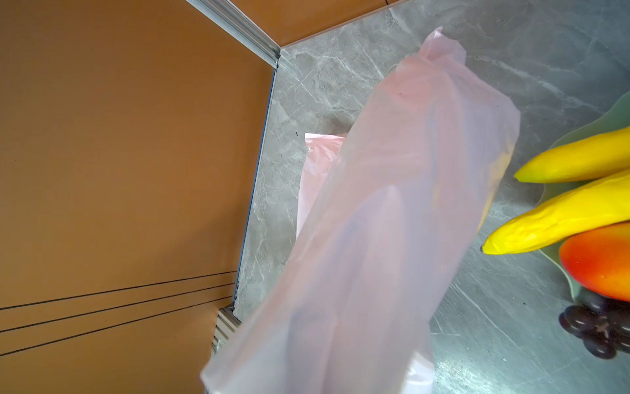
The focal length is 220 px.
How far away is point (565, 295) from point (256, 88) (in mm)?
715

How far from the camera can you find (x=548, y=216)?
0.576 ft

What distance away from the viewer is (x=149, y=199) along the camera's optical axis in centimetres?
48.7

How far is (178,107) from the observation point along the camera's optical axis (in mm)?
511

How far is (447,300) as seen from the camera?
0.310 m

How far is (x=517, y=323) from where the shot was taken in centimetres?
26.5

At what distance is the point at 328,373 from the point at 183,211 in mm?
575

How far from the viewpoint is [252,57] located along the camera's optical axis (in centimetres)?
62.7

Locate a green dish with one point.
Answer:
[610, 125]

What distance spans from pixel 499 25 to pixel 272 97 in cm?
48.3

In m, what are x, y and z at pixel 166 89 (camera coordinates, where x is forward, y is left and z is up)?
(0.489, 0.313, 0.211)

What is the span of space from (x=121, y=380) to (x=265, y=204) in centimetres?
47.9

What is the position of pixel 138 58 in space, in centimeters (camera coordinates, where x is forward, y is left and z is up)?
(44.6, 34.2, 25.0)

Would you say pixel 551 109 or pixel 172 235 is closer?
pixel 551 109

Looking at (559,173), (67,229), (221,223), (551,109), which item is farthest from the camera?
(221,223)

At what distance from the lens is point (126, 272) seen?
1.545ft

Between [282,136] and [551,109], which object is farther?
[282,136]

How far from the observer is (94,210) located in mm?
422
